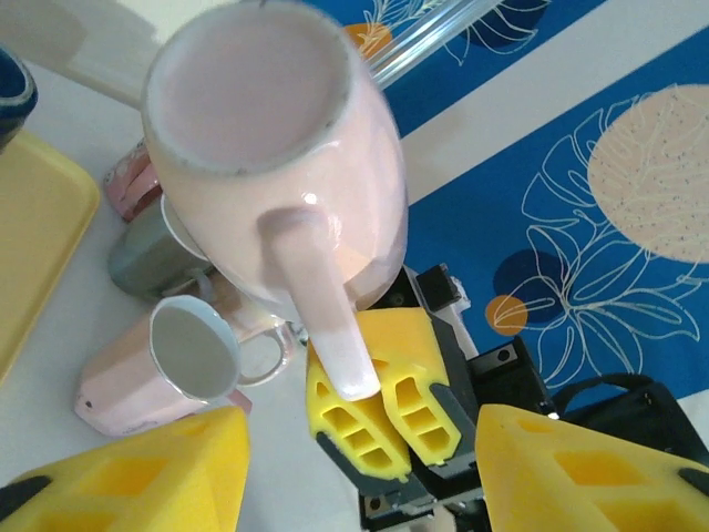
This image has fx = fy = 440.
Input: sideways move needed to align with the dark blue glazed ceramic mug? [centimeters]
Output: 25.9 to the left
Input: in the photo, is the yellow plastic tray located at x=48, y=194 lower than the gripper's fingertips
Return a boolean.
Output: false
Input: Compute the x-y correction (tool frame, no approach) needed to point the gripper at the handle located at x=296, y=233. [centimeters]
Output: 1.7 to the left, 3.1 up
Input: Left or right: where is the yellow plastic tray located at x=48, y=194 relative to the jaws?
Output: left
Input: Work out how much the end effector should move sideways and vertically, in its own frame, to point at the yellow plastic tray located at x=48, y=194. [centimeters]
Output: 29.0 to the left, 4.2 down
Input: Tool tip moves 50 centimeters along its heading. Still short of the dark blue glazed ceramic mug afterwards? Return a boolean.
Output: false
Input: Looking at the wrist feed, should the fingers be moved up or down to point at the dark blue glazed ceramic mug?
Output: up
